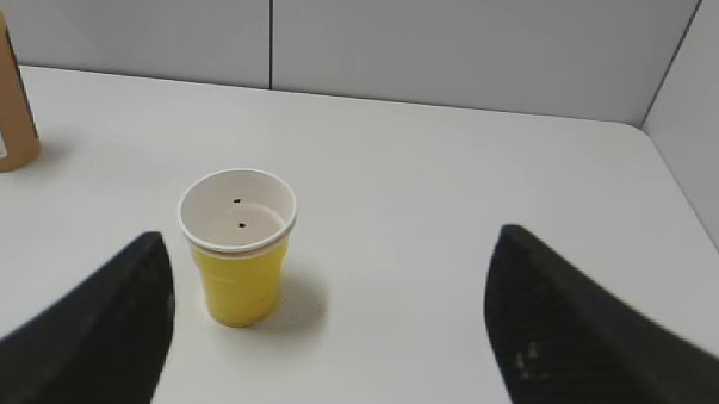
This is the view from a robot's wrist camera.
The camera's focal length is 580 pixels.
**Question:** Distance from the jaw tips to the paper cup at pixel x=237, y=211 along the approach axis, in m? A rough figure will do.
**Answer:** 0.24 m.

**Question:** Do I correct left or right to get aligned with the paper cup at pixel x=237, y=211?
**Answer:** Left.

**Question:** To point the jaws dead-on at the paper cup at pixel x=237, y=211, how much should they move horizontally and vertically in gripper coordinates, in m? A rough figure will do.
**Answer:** Left: 0.06 m; down: 0.12 m.

